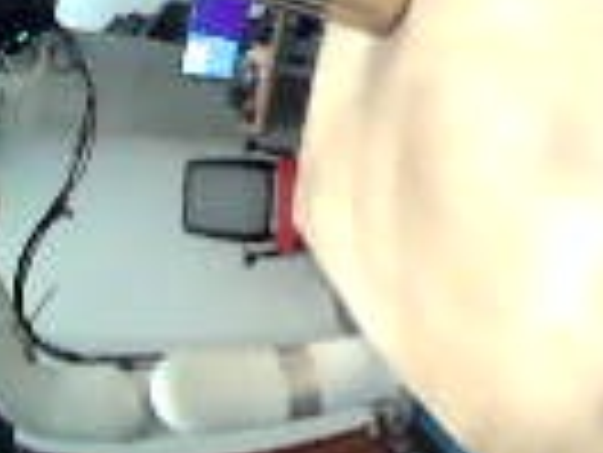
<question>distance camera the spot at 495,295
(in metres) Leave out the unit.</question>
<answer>0.230</answer>
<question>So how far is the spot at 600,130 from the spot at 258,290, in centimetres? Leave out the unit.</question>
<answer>226.8</answer>
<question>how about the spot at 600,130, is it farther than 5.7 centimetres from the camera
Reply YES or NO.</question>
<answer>YES</answer>
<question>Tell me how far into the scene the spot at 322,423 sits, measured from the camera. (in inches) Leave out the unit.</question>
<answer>64.8</answer>
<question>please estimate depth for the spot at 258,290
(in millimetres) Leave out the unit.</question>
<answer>2316</answer>
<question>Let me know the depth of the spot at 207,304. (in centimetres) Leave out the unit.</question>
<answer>215.3</answer>
